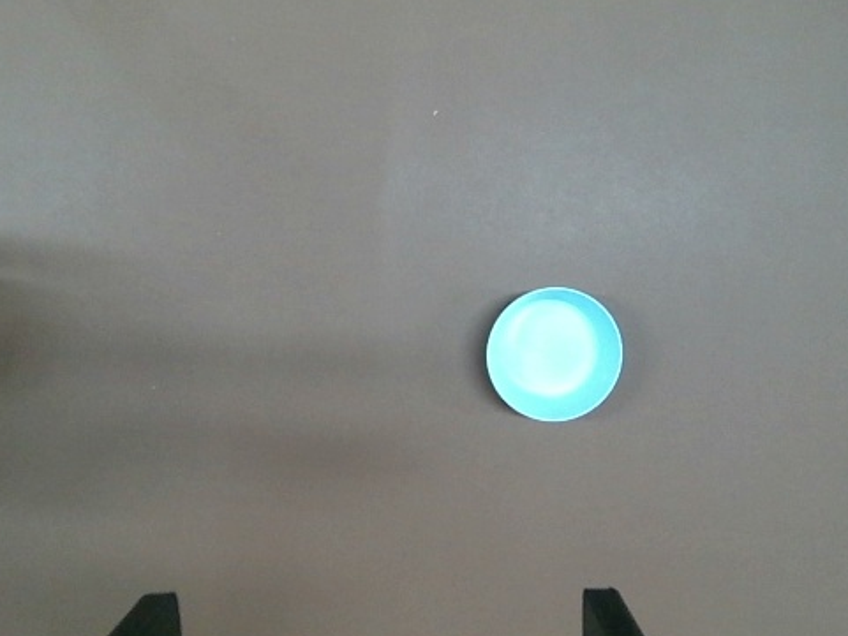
Question: How wide does the blue bowl measure?
(A) 9.0 inches (B) 4.8 inches
Answer: (B) 4.8 inches

Question: What's the distance to the blue bowl from the camera position?
(A) 5.4 inches (B) 9.0 inches (C) 24.7 inches (D) 14.9 inches
Answer: (C) 24.7 inches

